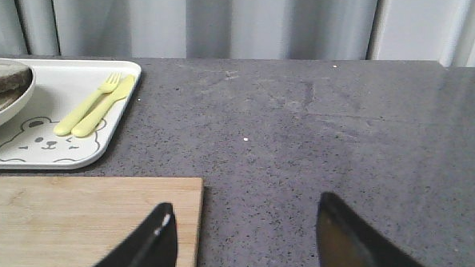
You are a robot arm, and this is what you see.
To close the horizontal gap between the yellow cutlery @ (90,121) and the gripper by moving only the gripper, should it be shifted left or right?
left

Where would you grab the yellow cutlery, its right or left side, to pull it in toward the middle of the image?
right

